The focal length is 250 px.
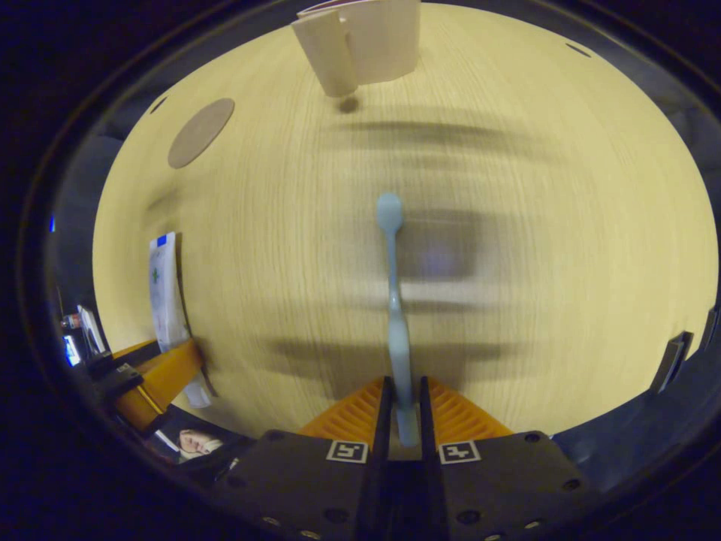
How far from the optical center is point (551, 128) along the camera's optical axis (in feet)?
0.343

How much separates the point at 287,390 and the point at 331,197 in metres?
0.150

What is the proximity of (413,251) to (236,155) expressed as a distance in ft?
0.531

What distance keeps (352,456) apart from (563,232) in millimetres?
174

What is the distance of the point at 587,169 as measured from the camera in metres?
0.101

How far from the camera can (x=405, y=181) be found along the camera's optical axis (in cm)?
12.9

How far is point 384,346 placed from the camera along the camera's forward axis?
5.27 inches

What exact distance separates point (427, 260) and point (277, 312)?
0.327ft

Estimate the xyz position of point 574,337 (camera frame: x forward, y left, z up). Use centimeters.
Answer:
(10.9, -14.3, -5.3)

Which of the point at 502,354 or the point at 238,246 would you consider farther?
the point at 238,246

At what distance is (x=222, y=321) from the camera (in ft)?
0.516

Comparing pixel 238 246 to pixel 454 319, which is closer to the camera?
pixel 454 319

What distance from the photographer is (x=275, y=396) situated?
15.2 cm

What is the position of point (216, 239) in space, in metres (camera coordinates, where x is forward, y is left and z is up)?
(0.156, 0.109, 0.026)

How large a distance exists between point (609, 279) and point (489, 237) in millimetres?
108

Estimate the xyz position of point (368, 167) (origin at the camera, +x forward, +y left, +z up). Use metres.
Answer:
(0.133, -0.002, 0.070)

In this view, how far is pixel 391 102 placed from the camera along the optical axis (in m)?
0.128

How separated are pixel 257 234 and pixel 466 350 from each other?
15.4cm

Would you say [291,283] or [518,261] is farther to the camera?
[291,283]

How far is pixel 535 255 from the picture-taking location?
11.5 cm

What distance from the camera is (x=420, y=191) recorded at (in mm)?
127
